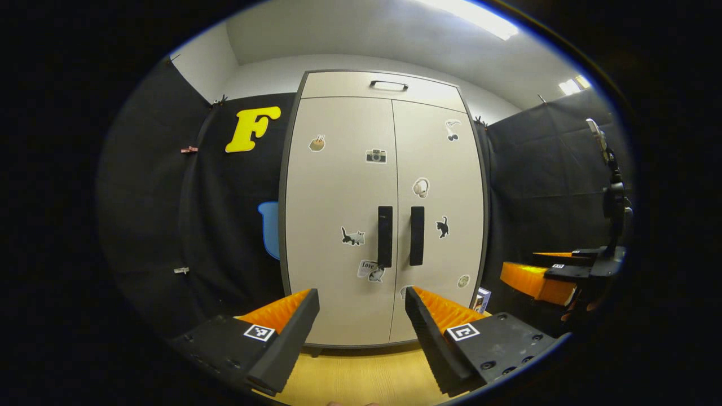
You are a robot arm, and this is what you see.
How far is the surface at (335, 216) from where the picture was taken? Answer: Depth: 38.9 centimetres.
Need the closer of the surface at (436, 309) and the surface at (333, 269) to the camera. Answer: The surface at (436, 309) is closer to the camera.
Which has the larger distance to the camera, the surface at (212, 246) or the surface at (395, 269)? Answer: The surface at (212, 246) is more distant.
Find the real distance, not the image one, between the surface at (335, 216) and the surface at (258, 205). Answer: I get 54.5 centimetres.
